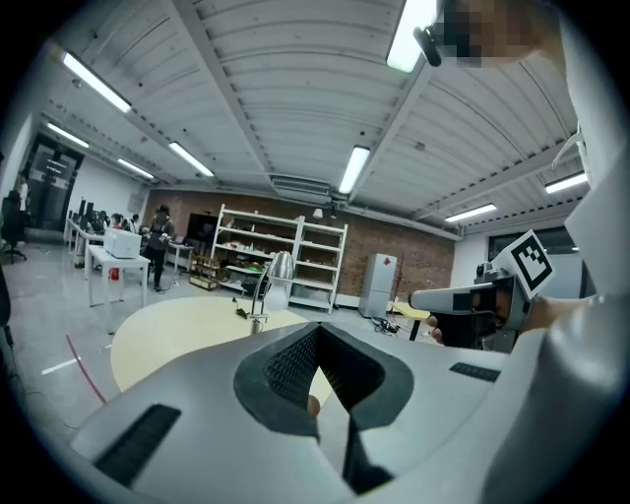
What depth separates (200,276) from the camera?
3.039m

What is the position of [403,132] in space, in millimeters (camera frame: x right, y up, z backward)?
(1065, 1464, -1402)

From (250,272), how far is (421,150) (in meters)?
3.696

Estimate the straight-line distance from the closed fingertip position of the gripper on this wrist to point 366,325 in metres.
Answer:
3.147

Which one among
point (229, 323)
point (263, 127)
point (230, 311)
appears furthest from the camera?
point (263, 127)

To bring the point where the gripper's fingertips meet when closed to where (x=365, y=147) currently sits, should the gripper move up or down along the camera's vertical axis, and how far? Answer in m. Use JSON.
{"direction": "up", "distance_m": 1.270}

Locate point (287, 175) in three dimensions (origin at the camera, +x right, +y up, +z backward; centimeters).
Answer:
(-57.7, 148.8, -275.1)

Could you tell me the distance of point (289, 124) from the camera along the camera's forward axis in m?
1.660

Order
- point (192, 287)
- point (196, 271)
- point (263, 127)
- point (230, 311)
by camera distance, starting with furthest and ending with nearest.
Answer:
point (196, 271) → point (192, 287) → point (263, 127) → point (230, 311)

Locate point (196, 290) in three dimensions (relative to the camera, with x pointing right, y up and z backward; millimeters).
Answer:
(-2483, -836, -2523)

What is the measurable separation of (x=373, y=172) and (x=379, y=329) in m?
2.958

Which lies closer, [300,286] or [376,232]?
[300,286]

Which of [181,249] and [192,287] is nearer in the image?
[192,287]

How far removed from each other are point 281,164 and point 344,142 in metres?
1.431

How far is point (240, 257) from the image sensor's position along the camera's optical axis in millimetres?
3372

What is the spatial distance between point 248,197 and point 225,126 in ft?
7.268

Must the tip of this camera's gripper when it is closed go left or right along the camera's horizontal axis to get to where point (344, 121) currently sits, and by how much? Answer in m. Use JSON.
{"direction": "right", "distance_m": 0.325}

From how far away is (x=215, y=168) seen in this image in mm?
3059

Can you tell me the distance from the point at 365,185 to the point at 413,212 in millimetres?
1786

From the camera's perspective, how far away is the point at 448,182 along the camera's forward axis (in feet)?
6.559

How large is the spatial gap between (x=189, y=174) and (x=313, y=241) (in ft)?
13.532

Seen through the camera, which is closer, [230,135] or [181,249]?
[230,135]

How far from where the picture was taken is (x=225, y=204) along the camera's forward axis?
12.324 feet

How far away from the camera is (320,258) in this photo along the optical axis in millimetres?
3668

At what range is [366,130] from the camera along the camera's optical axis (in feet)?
5.071

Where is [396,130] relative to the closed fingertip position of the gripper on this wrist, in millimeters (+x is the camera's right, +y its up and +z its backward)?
(845, 1349, -1124)

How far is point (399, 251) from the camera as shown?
12.451 ft
